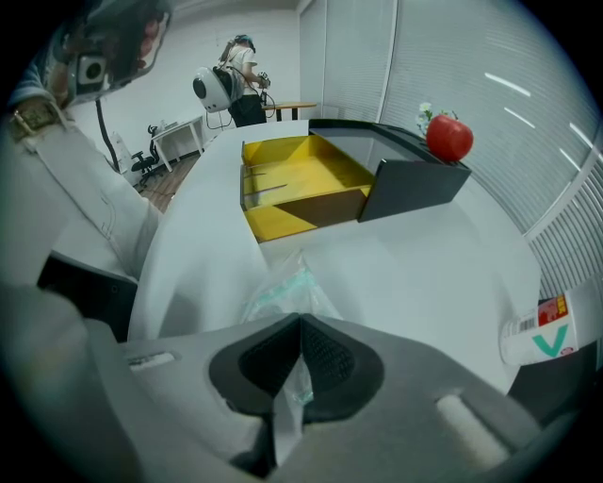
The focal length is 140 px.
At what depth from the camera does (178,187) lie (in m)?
1.547

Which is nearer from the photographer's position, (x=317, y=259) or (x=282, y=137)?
(x=317, y=259)

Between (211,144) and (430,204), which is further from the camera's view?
(211,144)

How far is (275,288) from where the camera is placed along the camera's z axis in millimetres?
134

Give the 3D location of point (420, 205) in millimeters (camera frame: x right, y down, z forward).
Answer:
(186, -59, 183)

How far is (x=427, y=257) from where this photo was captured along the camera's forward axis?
14.2 cm

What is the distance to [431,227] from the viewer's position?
0.170 meters

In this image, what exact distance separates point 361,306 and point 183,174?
9.197 ft

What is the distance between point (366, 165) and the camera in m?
0.134

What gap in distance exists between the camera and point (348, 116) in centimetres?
111.5

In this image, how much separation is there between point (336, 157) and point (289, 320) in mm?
307

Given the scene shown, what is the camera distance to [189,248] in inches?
5.83

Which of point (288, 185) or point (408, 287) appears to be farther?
point (288, 185)

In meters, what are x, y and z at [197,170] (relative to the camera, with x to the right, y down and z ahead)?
(-0.250, -0.172, 0.270)

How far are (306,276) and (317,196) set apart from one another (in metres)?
0.077

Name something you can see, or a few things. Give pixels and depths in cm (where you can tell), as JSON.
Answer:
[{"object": "clear packet", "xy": [285, 287]}, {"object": "yellow drawer", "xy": [280, 220], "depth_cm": 13.4}]

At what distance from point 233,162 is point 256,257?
25.9cm

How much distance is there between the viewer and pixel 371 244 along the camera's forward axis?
15.2 centimetres
